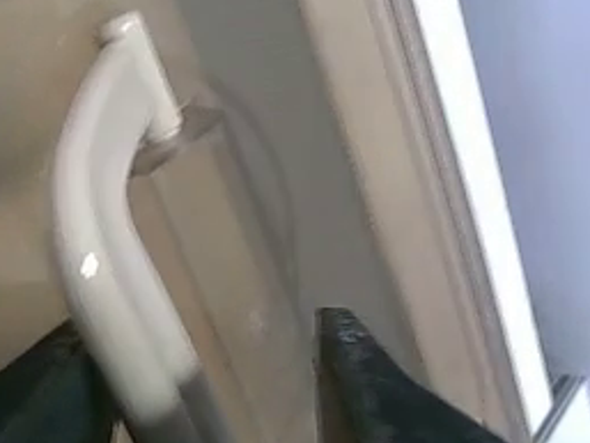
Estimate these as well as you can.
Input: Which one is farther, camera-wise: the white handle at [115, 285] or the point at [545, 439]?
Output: The point at [545, 439]
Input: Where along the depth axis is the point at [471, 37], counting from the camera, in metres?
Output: 0.733 metres
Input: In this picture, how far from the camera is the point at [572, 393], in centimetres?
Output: 83.3 centimetres
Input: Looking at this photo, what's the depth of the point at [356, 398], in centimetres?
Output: 10.2 centimetres
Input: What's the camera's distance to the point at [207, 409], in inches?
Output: 4.8 inches
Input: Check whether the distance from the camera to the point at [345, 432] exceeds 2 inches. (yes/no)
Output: Yes
